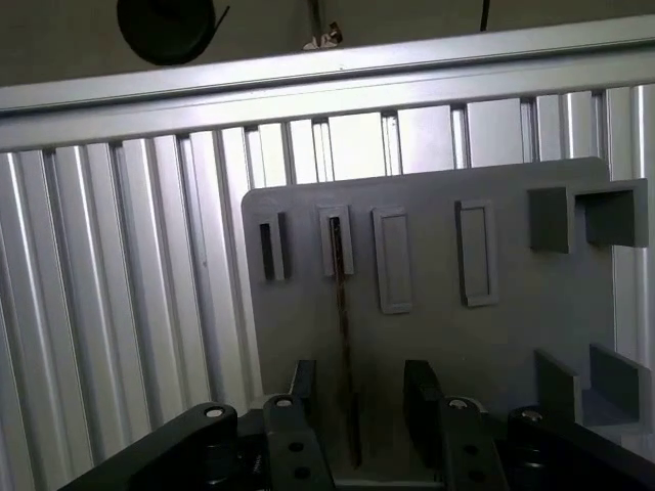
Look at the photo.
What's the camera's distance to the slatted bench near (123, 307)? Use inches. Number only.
9.5
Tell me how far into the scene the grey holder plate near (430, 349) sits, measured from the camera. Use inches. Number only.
9.1
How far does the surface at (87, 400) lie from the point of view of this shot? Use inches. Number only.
9.7
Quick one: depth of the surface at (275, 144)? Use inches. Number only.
9.1
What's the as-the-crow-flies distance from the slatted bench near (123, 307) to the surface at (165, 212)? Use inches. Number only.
2.5
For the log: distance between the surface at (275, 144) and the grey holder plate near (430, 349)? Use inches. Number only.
5.8
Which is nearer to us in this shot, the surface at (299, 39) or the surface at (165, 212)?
surface at (165, 212)
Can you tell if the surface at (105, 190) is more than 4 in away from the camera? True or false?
true
